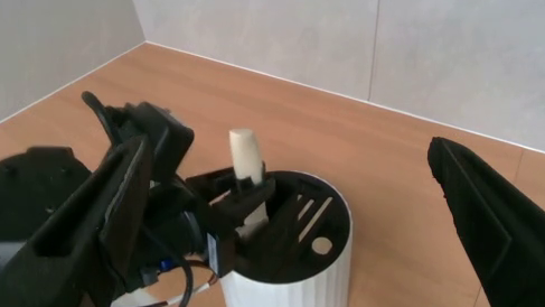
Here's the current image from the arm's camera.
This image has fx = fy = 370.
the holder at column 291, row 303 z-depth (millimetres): 346
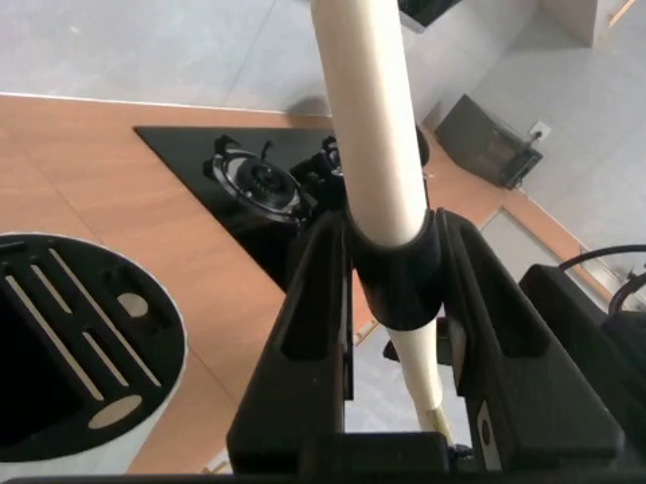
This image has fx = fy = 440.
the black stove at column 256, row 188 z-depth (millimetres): 757
